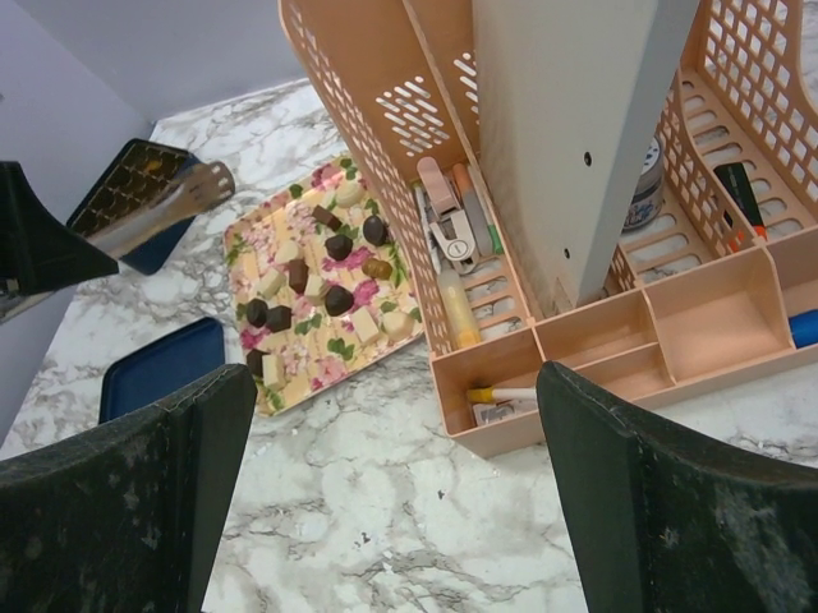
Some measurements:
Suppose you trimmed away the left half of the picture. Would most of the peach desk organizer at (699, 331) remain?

yes

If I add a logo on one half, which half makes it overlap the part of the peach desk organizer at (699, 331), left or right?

right

